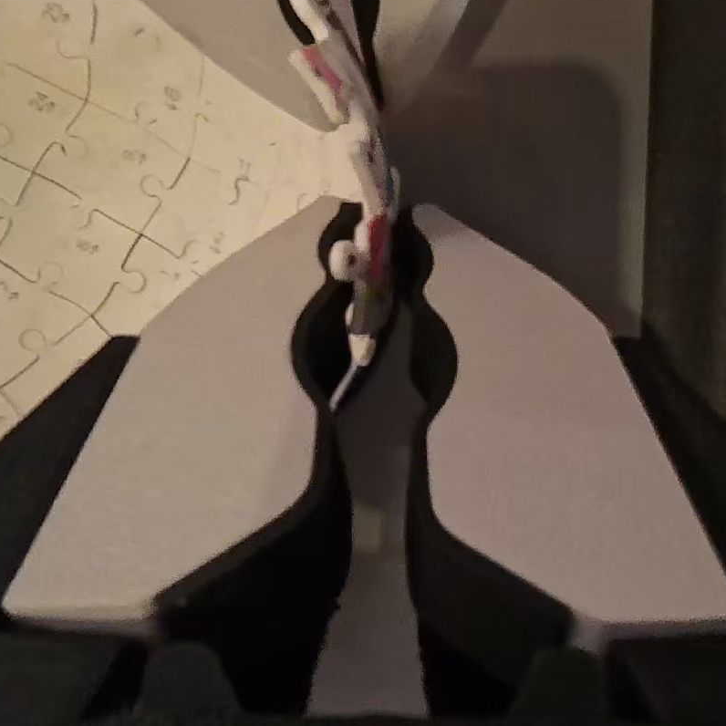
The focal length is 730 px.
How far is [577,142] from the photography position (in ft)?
0.52

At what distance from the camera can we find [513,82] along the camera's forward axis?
165mm

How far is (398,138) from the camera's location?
0.577 ft

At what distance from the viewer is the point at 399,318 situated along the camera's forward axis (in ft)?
0.58

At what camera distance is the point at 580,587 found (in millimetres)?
68

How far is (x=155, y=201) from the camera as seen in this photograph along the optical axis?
174 millimetres

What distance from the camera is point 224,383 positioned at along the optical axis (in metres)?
0.09

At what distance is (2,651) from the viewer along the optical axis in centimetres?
6.4

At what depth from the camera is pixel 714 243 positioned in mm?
150
